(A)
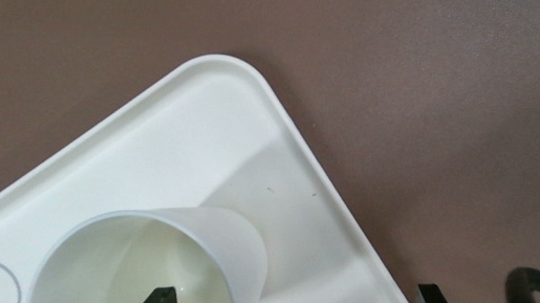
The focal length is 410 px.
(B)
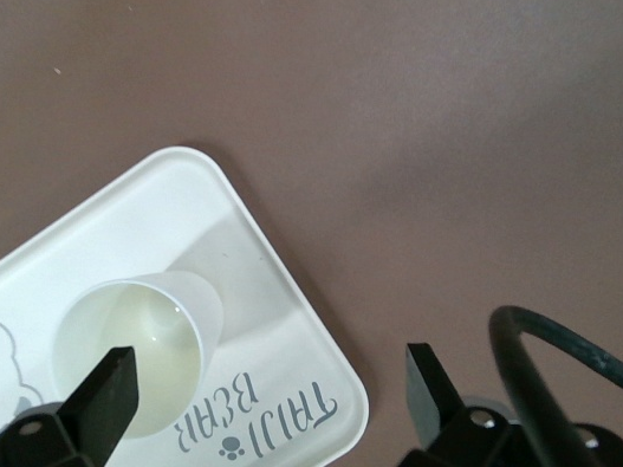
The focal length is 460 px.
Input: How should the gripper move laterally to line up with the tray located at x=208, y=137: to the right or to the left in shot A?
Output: Left.
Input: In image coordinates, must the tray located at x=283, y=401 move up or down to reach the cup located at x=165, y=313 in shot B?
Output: Up.
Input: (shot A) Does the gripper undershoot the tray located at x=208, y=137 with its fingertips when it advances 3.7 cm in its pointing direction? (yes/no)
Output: Yes.
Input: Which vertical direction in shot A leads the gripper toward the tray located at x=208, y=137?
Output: Up.
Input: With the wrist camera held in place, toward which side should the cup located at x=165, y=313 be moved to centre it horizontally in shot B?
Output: Right.
